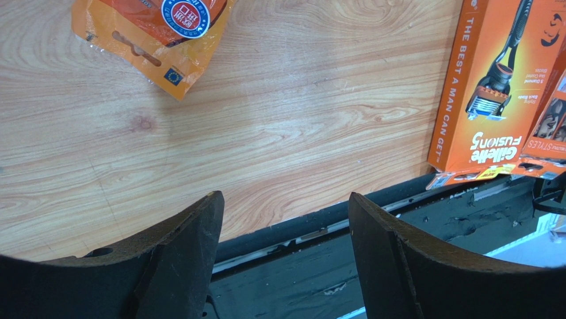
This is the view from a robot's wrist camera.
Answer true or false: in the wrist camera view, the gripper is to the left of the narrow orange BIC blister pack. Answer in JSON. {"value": "false"}
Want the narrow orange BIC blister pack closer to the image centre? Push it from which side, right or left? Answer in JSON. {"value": "left"}
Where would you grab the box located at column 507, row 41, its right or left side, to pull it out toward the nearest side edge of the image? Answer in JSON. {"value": "right"}
